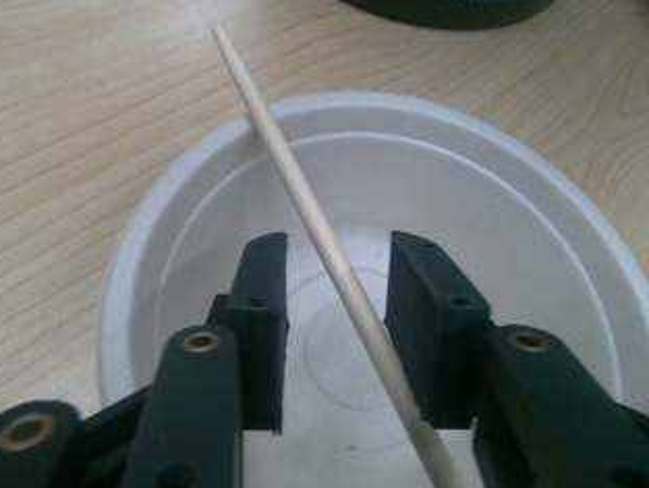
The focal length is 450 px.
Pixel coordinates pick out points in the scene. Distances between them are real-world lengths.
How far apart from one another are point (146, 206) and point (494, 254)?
10.6 centimetres

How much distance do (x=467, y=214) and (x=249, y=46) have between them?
126 mm

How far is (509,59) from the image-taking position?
0.233 meters

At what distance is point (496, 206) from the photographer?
14.3 cm

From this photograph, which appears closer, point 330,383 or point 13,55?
point 330,383

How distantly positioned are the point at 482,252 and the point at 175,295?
9.7 cm

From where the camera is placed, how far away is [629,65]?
249 millimetres

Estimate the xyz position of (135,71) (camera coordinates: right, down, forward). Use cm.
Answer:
(-8.0, -7.3, 18.4)

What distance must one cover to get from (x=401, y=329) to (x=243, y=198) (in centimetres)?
6.4

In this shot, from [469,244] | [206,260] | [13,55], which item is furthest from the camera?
[13,55]

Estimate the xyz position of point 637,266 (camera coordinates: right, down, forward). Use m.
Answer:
(0.083, 0.006, 0.125)

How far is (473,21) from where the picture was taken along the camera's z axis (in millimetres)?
232

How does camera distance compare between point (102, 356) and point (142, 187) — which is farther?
point (142, 187)

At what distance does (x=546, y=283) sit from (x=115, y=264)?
0.120m

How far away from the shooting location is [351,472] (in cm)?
13.3

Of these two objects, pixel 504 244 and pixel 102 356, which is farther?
pixel 504 244

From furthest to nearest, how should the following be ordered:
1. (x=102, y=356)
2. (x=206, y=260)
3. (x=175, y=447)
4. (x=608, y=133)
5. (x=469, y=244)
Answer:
(x=608, y=133) > (x=469, y=244) > (x=206, y=260) > (x=102, y=356) > (x=175, y=447)

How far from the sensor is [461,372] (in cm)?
7.8

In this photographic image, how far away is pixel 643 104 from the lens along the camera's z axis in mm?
236

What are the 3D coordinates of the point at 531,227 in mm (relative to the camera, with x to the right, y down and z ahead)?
(62, -5, 138)

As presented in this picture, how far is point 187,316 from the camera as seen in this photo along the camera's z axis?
0.116 m

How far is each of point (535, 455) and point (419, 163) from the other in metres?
0.102

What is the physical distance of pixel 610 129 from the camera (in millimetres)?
223
